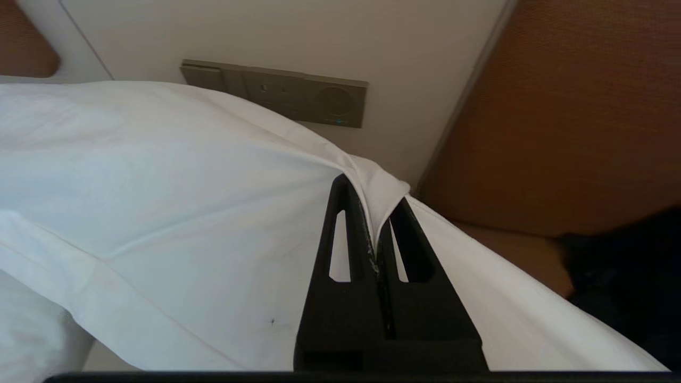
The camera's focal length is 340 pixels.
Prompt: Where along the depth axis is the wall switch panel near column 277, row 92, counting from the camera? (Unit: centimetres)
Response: approximately 50.9 centimetres

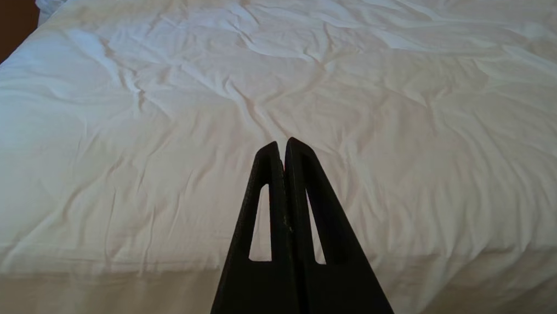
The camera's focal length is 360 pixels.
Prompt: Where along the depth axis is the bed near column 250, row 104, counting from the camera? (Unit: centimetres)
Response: approximately 59.6 centimetres

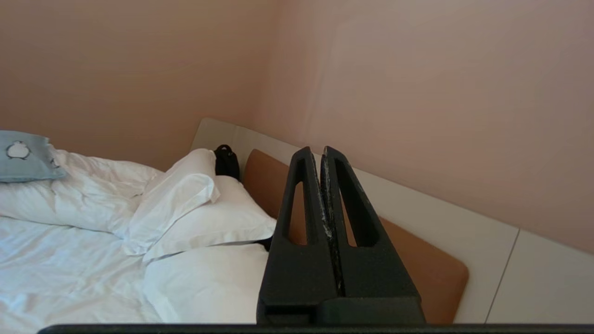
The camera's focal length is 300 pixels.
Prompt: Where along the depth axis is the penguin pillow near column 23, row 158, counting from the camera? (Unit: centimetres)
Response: approximately 117.2 centimetres

